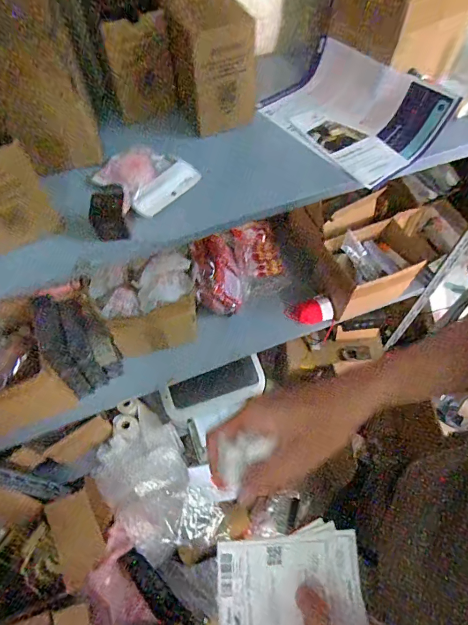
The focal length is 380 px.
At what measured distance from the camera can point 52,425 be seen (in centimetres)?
116.4

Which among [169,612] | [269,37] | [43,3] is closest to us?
[43,3]

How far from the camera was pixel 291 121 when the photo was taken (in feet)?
2.304

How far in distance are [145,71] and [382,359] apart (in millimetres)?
1085

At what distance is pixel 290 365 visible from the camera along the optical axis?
52.54 inches

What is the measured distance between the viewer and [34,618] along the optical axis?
3.171 ft

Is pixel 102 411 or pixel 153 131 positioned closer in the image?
pixel 153 131

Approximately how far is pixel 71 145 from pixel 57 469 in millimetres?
986

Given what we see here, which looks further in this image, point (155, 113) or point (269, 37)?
point (269, 37)

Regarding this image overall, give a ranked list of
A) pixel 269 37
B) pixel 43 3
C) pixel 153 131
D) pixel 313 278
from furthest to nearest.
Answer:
pixel 313 278 > pixel 269 37 > pixel 153 131 > pixel 43 3

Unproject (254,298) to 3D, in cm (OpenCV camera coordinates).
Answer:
(6.0, -3.8, 109.6)

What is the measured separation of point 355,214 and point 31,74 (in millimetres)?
739

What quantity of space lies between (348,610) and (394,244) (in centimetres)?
93.5

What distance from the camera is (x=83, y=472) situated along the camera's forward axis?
1232 mm

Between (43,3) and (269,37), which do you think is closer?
(43,3)

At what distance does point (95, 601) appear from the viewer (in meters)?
1.081

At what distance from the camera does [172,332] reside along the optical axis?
3.177ft

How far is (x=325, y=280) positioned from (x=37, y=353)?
2.407 feet

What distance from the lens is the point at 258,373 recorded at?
1.321 m

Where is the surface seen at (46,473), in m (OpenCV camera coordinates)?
(-0.587, 0.504, 1.139)

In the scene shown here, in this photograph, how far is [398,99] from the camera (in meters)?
0.708

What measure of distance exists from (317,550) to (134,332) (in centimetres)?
70.3

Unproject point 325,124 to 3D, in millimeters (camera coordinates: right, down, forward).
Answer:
(163, -335, 697)
